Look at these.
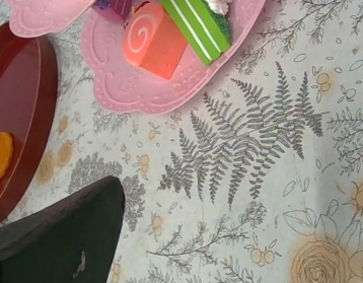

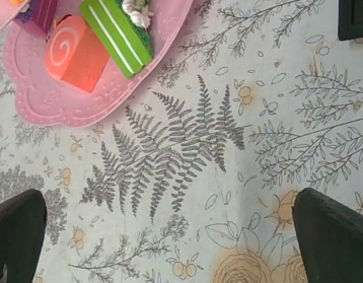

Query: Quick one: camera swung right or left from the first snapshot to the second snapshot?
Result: right
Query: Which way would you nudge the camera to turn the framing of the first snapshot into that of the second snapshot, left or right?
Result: right
